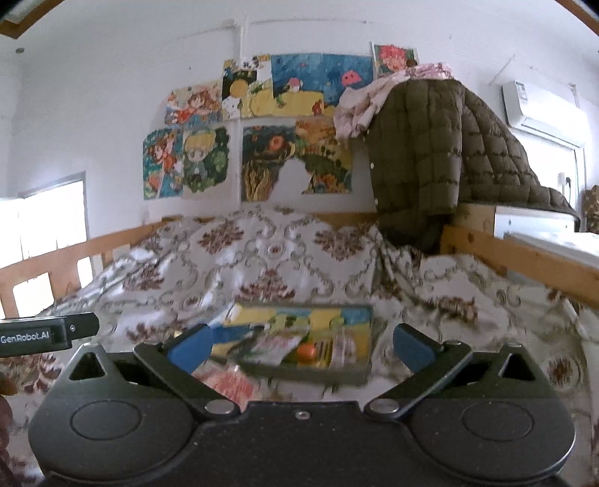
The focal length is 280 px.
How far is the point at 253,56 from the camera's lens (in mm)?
1142

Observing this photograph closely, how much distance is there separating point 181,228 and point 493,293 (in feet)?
3.732

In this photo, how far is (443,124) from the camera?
709 mm

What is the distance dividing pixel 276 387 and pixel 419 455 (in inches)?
15.91

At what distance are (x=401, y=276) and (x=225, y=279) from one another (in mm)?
489

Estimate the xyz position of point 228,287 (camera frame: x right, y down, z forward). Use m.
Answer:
(-0.203, 0.078, 0.745)

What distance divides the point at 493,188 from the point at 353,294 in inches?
21.57

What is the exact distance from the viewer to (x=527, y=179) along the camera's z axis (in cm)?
67.2

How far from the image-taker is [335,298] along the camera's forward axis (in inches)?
27.91

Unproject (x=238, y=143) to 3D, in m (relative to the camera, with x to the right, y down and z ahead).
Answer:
(-0.313, -0.553, 1.246)

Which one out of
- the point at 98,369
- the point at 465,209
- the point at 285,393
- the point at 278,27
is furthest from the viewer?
the point at 278,27

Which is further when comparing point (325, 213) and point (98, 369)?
point (325, 213)

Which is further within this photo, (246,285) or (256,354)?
(246,285)

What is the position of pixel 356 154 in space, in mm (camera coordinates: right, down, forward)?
(251, -491, 1251)

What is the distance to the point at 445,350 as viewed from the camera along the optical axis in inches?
3.18

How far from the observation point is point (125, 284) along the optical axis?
25.30 inches

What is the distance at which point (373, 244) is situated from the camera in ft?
2.985

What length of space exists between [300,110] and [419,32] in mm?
879

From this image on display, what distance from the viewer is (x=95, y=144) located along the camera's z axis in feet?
4.036

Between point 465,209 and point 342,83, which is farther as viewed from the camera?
point 342,83

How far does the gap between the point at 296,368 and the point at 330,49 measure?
1.435 m

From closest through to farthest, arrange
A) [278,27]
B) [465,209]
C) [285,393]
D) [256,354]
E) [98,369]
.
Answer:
1. [98,369]
2. [285,393]
3. [256,354]
4. [465,209]
5. [278,27]

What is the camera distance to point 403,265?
2.449ft
